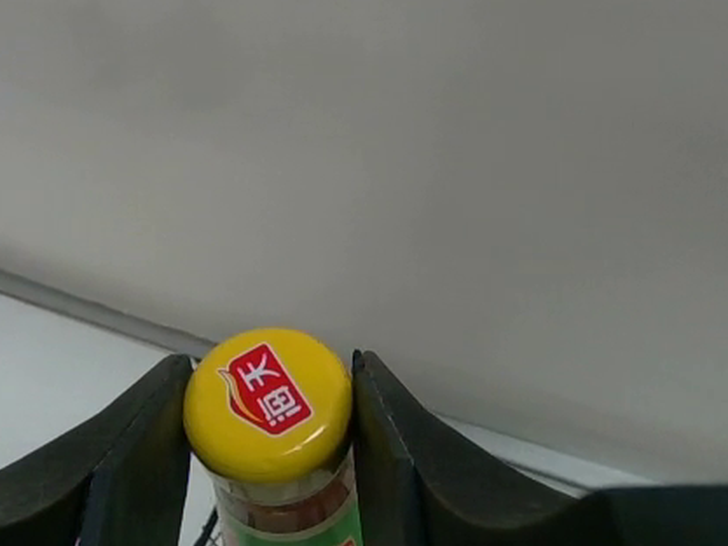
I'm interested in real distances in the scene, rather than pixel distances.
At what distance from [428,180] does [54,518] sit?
301 mm

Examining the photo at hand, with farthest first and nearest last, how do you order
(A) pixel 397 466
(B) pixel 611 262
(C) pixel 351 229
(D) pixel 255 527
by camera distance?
(C) pixel 351 229
(B) pixel 611 262
(D) pixel 255 527
(A) pixel 397 466

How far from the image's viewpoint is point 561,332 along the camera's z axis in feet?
1.333

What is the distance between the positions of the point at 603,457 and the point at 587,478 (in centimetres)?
1.8

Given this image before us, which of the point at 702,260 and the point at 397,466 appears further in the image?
the point at 702,260

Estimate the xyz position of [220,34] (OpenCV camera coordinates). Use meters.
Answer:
(-0.068, -0.113, 0.321)

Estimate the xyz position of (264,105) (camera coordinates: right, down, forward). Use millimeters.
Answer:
(-51, -85, 347)

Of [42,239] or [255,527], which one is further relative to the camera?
[42,239]

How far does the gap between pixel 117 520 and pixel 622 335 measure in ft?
1.167

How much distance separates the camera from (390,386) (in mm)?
121

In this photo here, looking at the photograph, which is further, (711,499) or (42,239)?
(42,239)

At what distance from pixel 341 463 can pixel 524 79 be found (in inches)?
8.27

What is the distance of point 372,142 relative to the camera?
1.123 feet

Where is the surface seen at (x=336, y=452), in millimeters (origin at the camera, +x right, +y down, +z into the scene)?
(-5, 32, 123)

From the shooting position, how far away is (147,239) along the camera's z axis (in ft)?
1.582

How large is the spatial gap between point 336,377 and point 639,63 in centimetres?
20.2

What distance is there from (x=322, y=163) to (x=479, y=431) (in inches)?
9.97

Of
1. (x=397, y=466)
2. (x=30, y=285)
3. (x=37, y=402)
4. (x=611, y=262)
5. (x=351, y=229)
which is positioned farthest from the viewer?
(x=30, y=285)

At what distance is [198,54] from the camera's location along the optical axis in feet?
1.101

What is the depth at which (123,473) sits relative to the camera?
0.082 m

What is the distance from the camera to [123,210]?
0.465 metres

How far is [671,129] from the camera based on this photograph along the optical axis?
0.285 m

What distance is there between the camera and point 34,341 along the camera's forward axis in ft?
1.817
